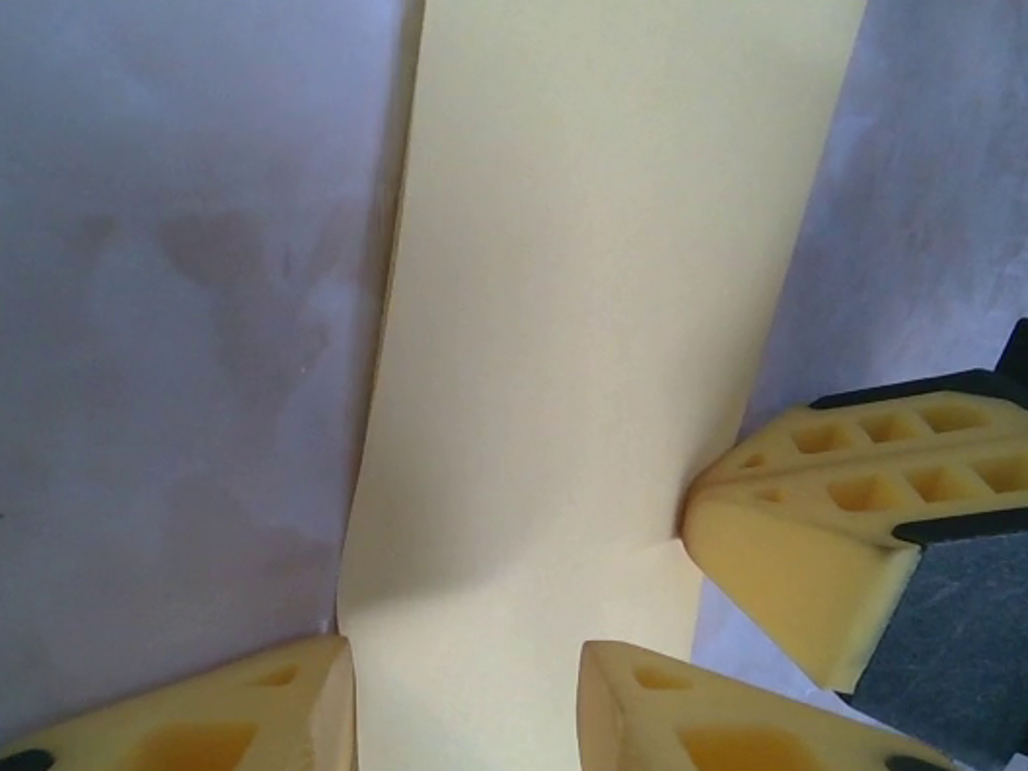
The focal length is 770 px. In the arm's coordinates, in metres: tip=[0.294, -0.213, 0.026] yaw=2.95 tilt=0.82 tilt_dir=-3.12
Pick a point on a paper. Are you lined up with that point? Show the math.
Paper: pixel (610, 314)
Where the gripper would land, going straight down: (395, 633)
Error right in the picture ≈ 0.044 m
Error up in the picture ≈ 0.038 m
Picture right, in the arm's axes = (cos(yaw), sin(yaw)) = (cos(2.95), sin(2.95)) = (-0.982, 0.190)
Picture up, in the arm's axes = (-sin(yaw), cos(yaw)) = (-0.190, -0.982)
Move = error right · picture right + error up · picture up = 0.044 · (-0.982, 0.190) + 0.038 · (-0.190, -0.982) = (-0.050, -0.029) m
Goal = tip + move = (0.294, -0.213) + (-0.050, -0.029) = (0.244, -0.242) m
Distance to move = √((-0.050)² + (-0.029)²) = 0.058 m
Lined up (within 0.02 m)? 0.058 ≥ 0.02, so no
